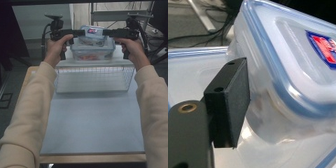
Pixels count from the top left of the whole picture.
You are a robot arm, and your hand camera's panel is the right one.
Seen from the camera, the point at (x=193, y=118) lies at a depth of 2.8 in.
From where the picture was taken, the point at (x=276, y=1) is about 58.3 in away.
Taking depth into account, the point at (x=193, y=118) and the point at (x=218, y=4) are 84.1 in apart.
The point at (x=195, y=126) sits 2.6 in from the camera.
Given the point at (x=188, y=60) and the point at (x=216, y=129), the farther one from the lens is the point at (x=188, y=60).
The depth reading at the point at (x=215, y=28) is 69.6 in.
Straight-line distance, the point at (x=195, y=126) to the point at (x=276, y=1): 61.7 in.
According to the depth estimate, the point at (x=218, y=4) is 79.7 in from the camera.
